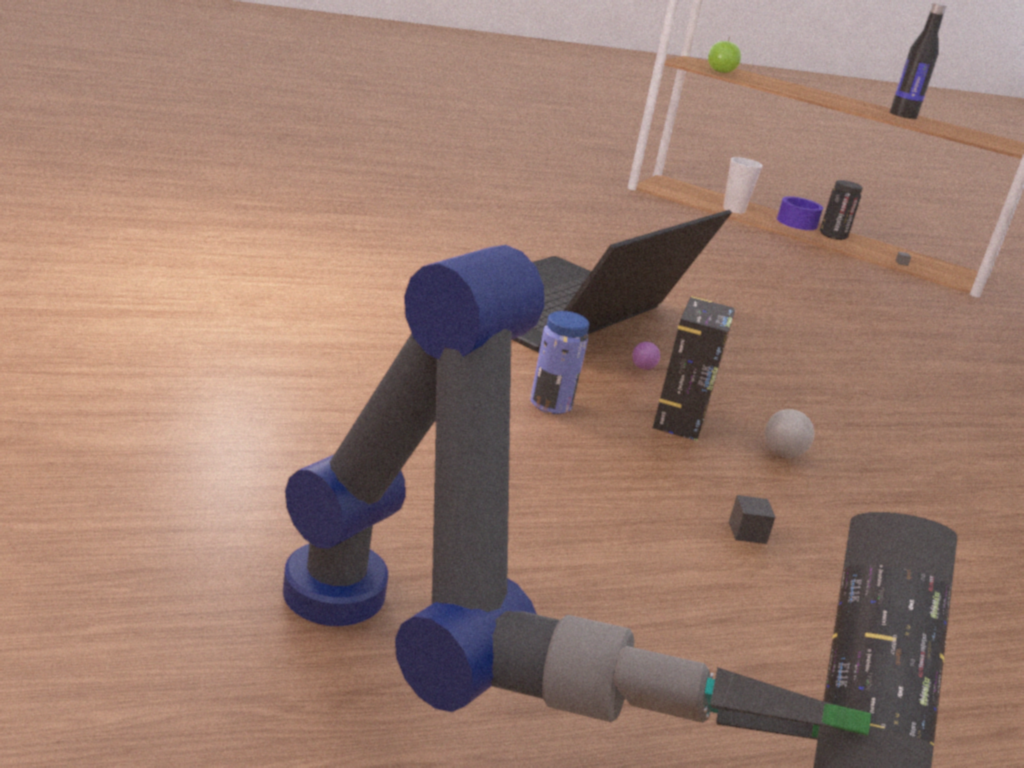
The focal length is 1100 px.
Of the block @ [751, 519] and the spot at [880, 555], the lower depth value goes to the spot at [880, 555].
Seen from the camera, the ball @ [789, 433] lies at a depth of 1.48 metres.
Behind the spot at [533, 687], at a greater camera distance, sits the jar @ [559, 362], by 0.66 metres.
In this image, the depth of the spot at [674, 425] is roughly 1.52 metres.
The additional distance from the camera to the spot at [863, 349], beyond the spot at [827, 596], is 0.69 metres.
